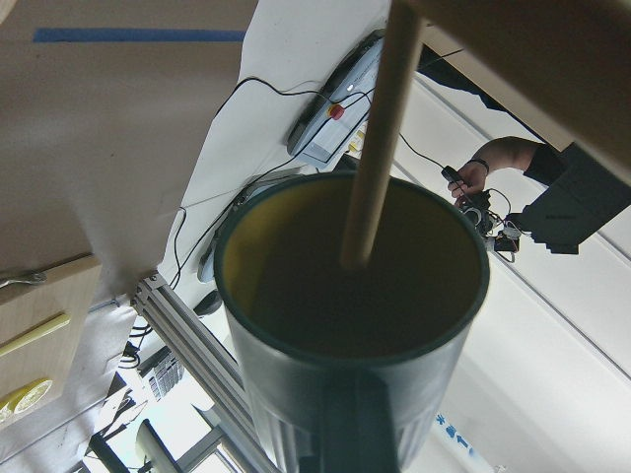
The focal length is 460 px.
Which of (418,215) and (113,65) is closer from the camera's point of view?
(418,215)

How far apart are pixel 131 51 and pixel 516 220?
86.6 centimetres

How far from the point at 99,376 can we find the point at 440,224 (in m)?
0.837

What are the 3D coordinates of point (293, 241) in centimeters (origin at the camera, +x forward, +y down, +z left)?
(16.6, 0.1, 0.8)

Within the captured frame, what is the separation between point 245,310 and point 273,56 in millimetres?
601

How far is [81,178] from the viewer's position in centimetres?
41.4

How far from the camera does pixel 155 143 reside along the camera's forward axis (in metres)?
0.453

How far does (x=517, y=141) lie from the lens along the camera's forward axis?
1.373 metres

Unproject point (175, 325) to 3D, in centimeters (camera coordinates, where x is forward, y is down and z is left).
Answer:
(63.4, 12.0, 19.3)

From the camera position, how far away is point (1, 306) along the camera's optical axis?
438 mm

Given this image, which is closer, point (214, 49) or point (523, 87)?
point (523, 87)

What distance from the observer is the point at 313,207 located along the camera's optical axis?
0.161 m

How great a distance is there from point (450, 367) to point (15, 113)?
1.099 feet

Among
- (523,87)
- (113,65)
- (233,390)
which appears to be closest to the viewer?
(523,87)

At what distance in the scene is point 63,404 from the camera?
2.593ft

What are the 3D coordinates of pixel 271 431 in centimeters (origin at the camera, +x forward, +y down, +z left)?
(14.0, 5.9, 1.4)

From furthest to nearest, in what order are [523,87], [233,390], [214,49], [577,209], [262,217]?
[577,209], [233,390], [214,49], [262,217], [523,87]

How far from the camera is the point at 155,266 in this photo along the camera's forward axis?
65.2 cm

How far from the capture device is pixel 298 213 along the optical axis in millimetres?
161

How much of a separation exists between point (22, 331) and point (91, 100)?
0.952 feet

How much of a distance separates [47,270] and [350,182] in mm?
435

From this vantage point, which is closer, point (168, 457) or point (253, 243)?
point (253, 243)

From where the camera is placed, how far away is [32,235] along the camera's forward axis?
1.379ft
